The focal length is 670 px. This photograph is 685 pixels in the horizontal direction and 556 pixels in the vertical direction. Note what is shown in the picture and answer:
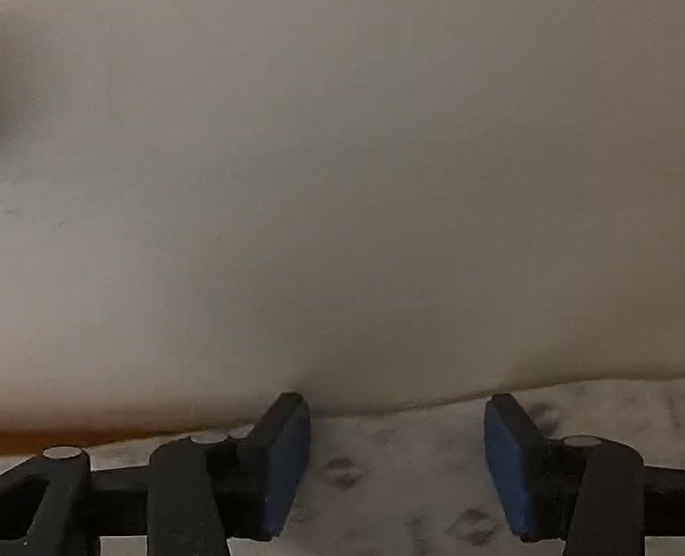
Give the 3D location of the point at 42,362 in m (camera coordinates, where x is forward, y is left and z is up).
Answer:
(0.156, 0.074, -0.021)

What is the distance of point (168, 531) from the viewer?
0.240 ft

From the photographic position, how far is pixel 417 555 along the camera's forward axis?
0.481ft

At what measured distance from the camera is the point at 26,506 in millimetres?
80

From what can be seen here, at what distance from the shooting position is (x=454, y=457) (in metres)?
0.162

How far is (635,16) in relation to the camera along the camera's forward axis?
0.355ft

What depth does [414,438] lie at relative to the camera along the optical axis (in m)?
0.165

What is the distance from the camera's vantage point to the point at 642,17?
0.356 ft

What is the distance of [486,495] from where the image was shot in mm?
155

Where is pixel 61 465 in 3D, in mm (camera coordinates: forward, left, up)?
(85, 38, -26)

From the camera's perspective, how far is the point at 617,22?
10.9 cm
